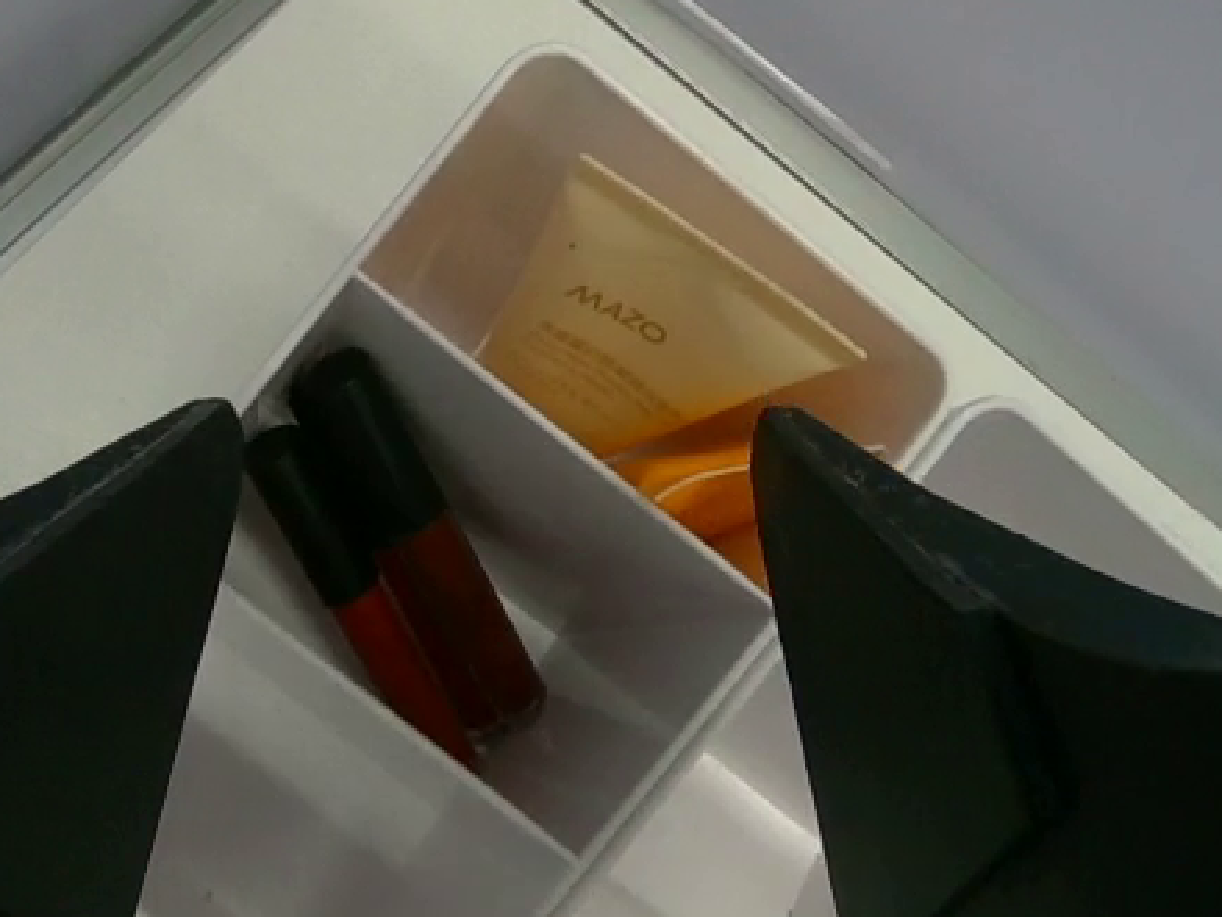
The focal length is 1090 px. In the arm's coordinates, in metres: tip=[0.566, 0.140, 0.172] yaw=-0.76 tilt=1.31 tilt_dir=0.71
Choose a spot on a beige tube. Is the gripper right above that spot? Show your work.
Beige tube: at (665, 329)
Going straight down, the gripper lands at: (377, 528)
Error right in the picture: about 0.035 m
Error up in the picture: about 0.025 m
Picture right, in the arm's axes = (cos(yaw), sin(yaw)) = (cos(-0.76), sin(-0.76)) = (0.725, -0.689)
Picture up, in the arm's axes = (-sin(yaw), cos(yaw)) = (0.689, 0.725)
Move = error right * picture right + error up * picture up = 0.035 * (0.725, -0.689) + 0.025 * (0.689, 0.725) = (0.043, -0.006) m
Target = tip + move = (0.566, 0.140) + (0.043, -0.006) = (0.609, 0.134) m
Distance to move = sqrt(0.043^2 + (-0.006)^2) = 0.043 m
Lined up (within 0.02 m)? 0.043 >= 0.02, so no
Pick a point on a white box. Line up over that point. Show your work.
White box: at (492, 106)
Going straight down, the gripper lands at: (377, 528)
Error right in the picture: about 0.002 m
Error up in the picture: about 0.059 m
Picture right, in the arm's axes = (cos(yaw), sin(yaw)) = (cos(-0.76), sin(-0.76)) = (0.725, -0.689)
Picture up, in the arm's axes = (-sin(yaw), cos(yaw)) = (0.689, 0.725)
Move = error right * picture right + error up * picture up = 0.002 * (0.725, -0.689) + 0.059 * (0.689, 0.725) = (0.042, 0.041) m
Target = tip + move = (0.566, 0.140) + (0.042, 0.041) = (0.608, 0.181) m
Distance to move = sqrt(0.042^2 + 0.041^2) = 0.059 m
Lined up before the move (within 0.02 m)? 0.059 >= 0.02, so no
